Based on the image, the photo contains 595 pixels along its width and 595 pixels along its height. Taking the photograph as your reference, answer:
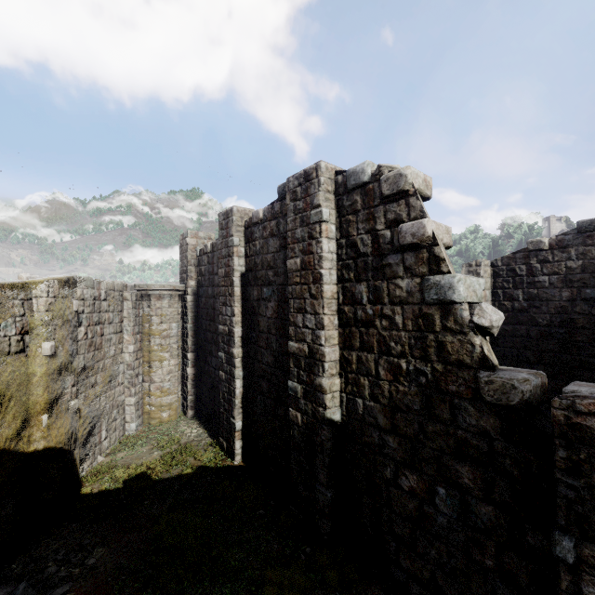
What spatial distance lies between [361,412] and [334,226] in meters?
3.96

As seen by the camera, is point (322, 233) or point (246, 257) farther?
point (246, 257)

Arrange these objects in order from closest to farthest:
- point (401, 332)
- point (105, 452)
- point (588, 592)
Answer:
point (588, 592), point (401, 332), point (105, 452)

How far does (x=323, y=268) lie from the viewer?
20.9 ft

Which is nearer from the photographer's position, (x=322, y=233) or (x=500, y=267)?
(x=322, y=233)

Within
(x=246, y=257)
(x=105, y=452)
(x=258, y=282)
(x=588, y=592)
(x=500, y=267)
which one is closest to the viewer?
(x=588, y=592)

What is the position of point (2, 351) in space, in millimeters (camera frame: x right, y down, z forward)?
(-6403, 1180, 6453)

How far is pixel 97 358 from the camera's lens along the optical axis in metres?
10.2

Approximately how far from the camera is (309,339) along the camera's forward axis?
670 cm

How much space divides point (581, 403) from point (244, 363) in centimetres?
826

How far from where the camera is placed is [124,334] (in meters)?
12.2

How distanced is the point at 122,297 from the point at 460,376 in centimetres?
1229

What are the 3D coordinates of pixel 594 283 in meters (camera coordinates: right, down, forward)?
(10.05, -0.49, 10.07)

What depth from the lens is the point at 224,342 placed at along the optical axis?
1034 cm

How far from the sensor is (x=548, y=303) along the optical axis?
11.0m

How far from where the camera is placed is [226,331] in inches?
399

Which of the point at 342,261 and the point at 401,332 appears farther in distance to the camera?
the point at 342,261

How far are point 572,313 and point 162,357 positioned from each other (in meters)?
16.0

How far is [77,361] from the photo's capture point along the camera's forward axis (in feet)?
28.5

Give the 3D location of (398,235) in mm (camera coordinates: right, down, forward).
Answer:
(1805, -1106, 5324)

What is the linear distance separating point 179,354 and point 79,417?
200 inches

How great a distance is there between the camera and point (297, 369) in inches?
278

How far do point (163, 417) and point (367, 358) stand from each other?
11104 mm
